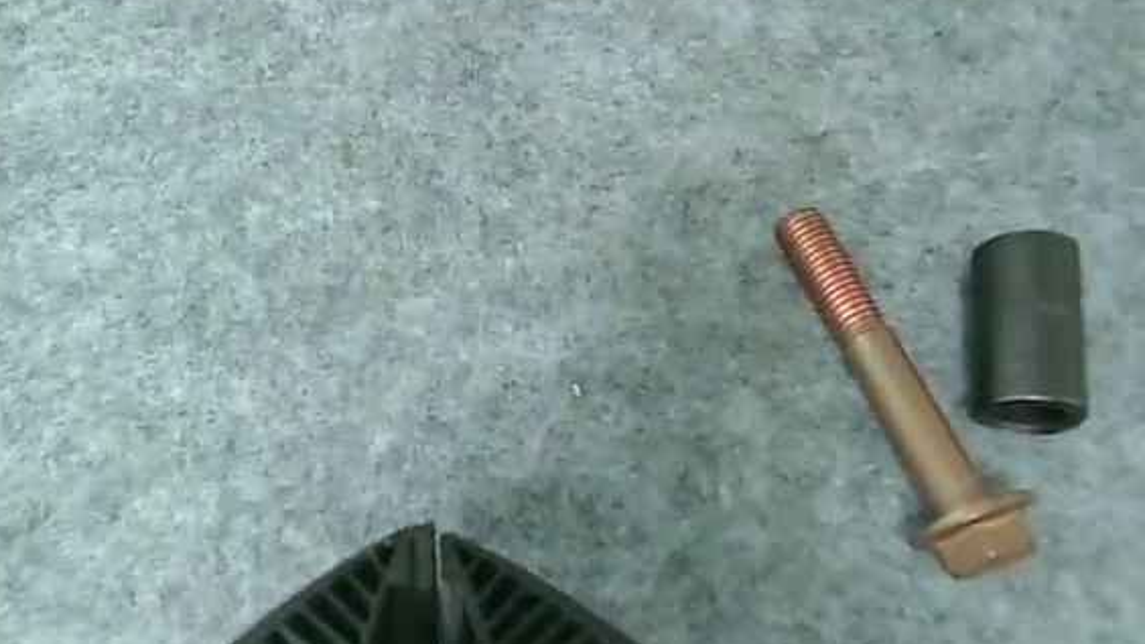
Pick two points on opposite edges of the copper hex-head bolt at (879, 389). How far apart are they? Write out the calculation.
Actual size ≈ 6.4 cm
Edges: (796, 275), (1005, 561)
Apparent size = √((1005 − 796)² + (561 − 275)²) = 354 px
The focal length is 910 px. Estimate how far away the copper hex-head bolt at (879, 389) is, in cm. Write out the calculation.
Depth = focal length × actual size / apparent size = 910 × 6.4 / 354 = 16.5 cm
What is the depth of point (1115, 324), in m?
0.180
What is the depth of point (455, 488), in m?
0.171
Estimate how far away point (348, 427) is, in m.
0.176
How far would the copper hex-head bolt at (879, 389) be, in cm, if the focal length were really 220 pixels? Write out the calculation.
Depth = focal length × actual size / apparent size = 220 × 6.4 / 354 = 4.0 cm
